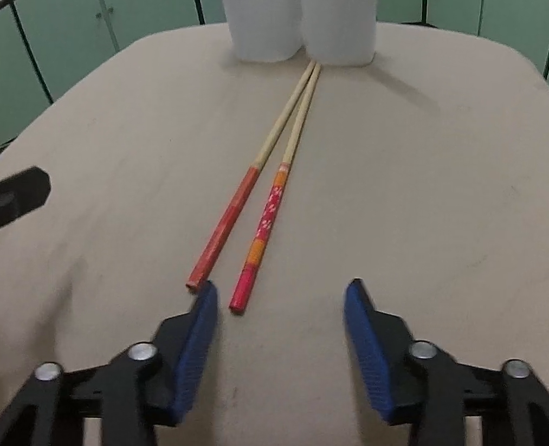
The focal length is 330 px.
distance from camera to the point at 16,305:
0.144 m.
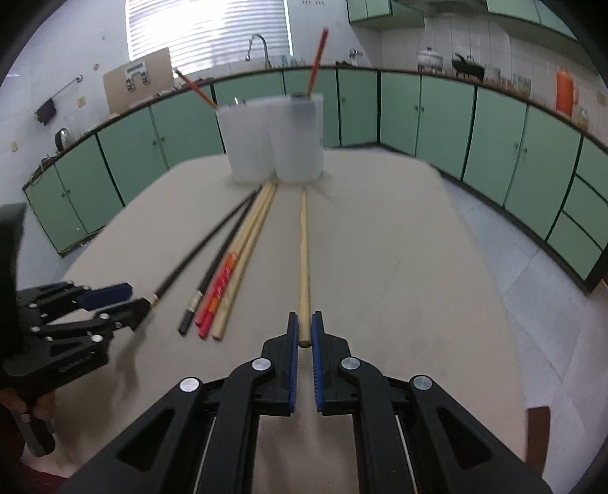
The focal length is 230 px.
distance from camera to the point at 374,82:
1.516 m.
